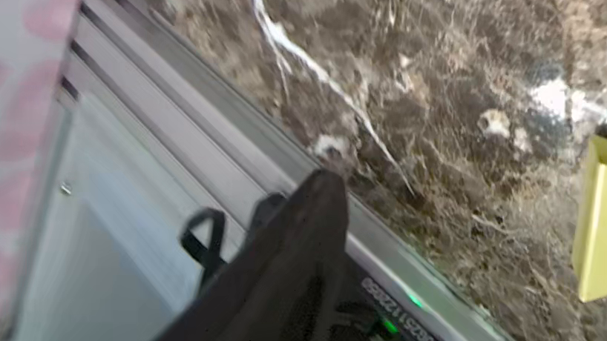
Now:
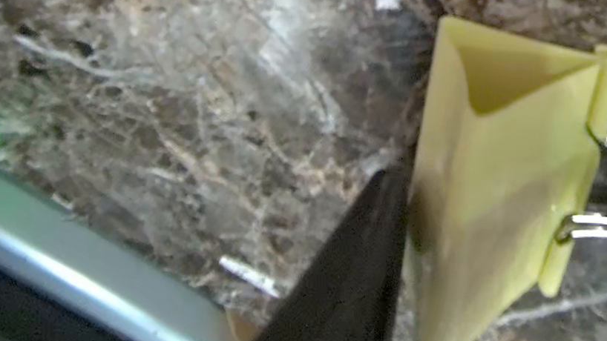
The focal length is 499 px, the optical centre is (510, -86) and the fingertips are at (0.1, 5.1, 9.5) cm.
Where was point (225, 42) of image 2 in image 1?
[558, 212]
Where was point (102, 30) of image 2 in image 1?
[506, 209]
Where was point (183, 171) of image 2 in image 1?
[541, 288]
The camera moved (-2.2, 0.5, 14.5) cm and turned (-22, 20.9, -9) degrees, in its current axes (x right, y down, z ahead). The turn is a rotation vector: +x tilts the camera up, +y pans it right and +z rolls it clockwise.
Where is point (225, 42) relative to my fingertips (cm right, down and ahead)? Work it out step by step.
Match in image 1: (558, 212)
Lens distortion: small
Corrected for the turn = (558, 212) rotated by (22, -20.9, 9) degrees = (348, -12)
Parallax in x = 348 − 225 = 123 px
Pixels from centre = 348 − 510 = -162 px
Depth = (focal length × move right − pixels from centre × move ahead) / parallax = (499 × (-2.2) − (-162) × 14.5) / 123 = (-1097.8 − (-2349)) / 123 = 1251.2 / 123 = 10.2 cm
Right of the camera ≈ -5.8 cm
Down from the camera ≈ 2.4 cm
Offset = (right, down, depth) − fingertips = (-5.8, 2.4, 10.2) − (0.1, 5.1, 9.5) = (-5.9, -2.7, 0.7) cm
Would the fingertips close on that exact spot? no
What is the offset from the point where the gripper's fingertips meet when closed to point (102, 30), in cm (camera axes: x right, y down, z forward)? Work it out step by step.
Match in image 1: (506, 209)
Lens distortion: small
Corrected for the turn = (506, 209) rotated by (22, -20.9, 9) degrees = (297, -16)
Parallax in x = 297 − 102 = 195 px
Pixels from centre = 297 − 510 = -213 px
Depth = (focal length × move right − pixels from centre × move ahead) / parallax = (499 × (-2.2) − (-213) × 14.5) / 195 = (-1097.8 − (-3088.5)) / 195 = 1990.7 / 195 = 10.2 cm
Right of the camera ≈ -8.4 cm
Down from the camera ≈ 2.2 cm
Offset = (right, down, depth) − fingertips = (-8.4, 2.2, 10.2) − (0.1, 5.1, 9.5) = (-8.5, -2.9, 0.7) cm
Would the fingertips close on that exact spot? no
